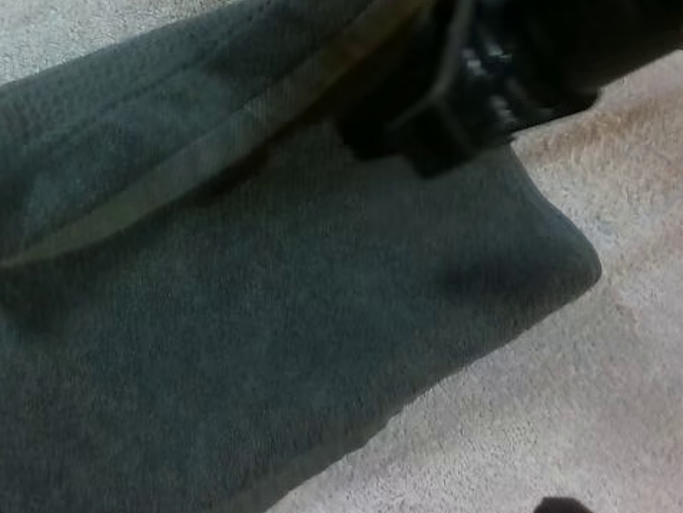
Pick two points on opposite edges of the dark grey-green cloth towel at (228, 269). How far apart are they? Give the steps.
Physical size ≈ 18.9 cm
Edge pixels: (134, 39), (311, 472)
Apparent size = √((311 - 134)² + (472 - 39)²) = 468 px
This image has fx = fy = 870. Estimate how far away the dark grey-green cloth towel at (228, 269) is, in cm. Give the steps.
Depth = focal length × physical size / apparent size = 870 × 18.9 / 468 = 35.1 cm
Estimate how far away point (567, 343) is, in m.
0.401
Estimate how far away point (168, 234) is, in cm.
35.6
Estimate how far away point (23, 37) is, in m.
0.362
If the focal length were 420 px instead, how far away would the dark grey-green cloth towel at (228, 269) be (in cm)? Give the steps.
Depth = focal length × physical size / apparent size = 420 × 18.9 / 468 = 17.0 cm
